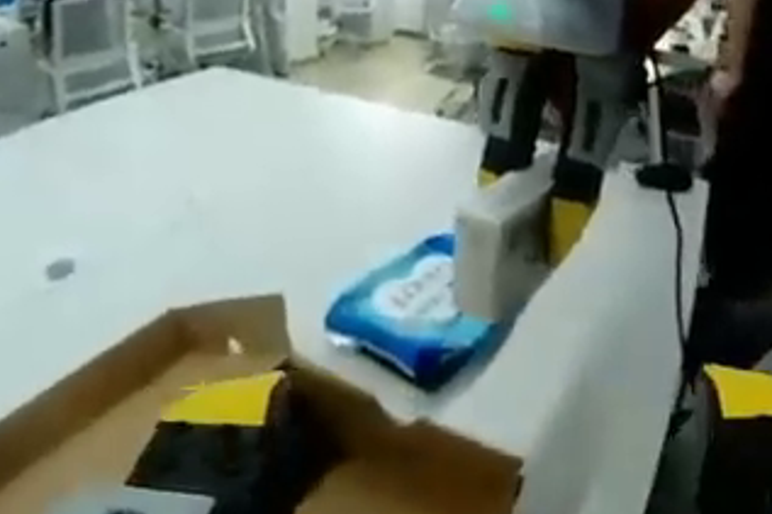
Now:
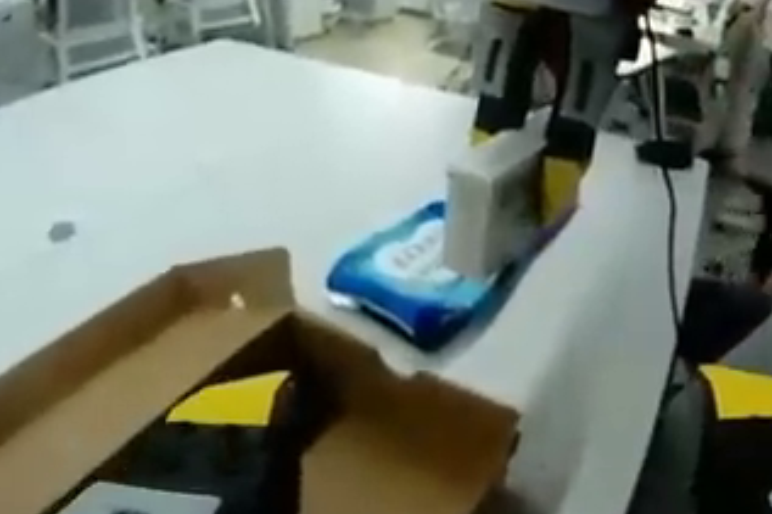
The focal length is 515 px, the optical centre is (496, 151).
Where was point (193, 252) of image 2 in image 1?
[189, 294]
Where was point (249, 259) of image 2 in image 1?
[245, 304]
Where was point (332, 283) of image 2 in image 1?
[330, 324]
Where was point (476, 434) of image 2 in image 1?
[478, 481]
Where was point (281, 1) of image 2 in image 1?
[276, 25]
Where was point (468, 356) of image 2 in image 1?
[469, 396]
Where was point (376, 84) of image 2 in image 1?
[374, 112]
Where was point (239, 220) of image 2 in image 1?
[236, 258]
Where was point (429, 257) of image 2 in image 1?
[428, 294]
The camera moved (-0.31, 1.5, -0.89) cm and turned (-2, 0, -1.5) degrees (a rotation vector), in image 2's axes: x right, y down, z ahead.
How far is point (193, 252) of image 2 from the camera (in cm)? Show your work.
In image 1: (189, 294)
Lens distortion: too large to triangulate
Depth by eye ≈ 44.3 cm
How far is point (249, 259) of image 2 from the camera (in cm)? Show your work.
In image 1: (245, 304)
Lens distortion: too large to triangulate
Depth by eye ≈ 31.6 cm
